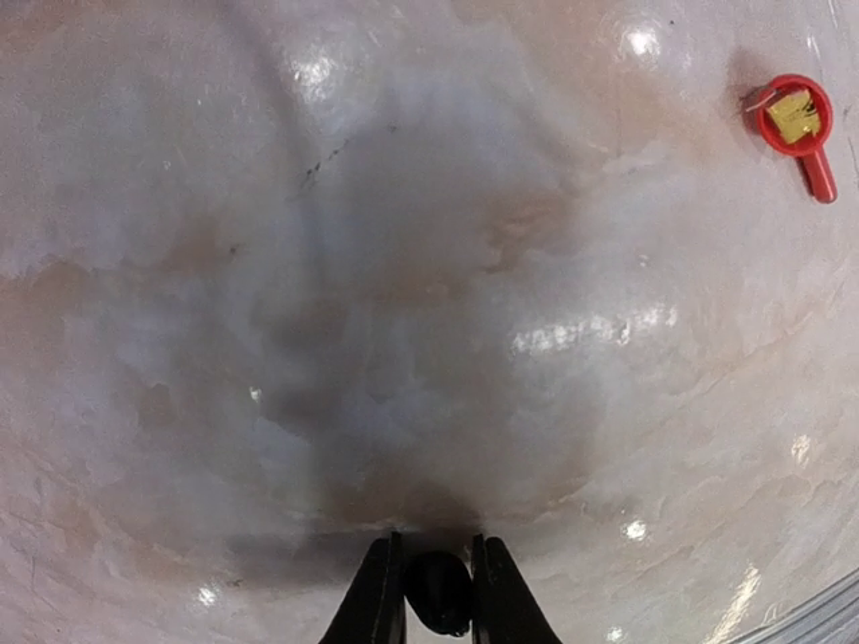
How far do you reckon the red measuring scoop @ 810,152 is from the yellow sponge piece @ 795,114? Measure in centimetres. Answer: around 0.9 cm
